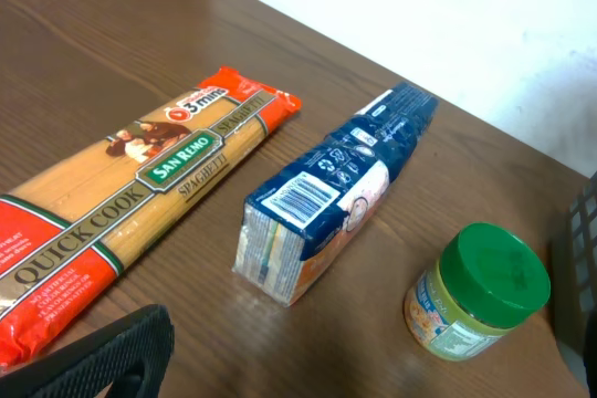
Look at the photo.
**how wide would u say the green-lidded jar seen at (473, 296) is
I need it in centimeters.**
6.0 cm.

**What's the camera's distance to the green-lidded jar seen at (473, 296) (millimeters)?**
215 mm.

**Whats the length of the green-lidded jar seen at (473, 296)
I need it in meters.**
0.099 m.

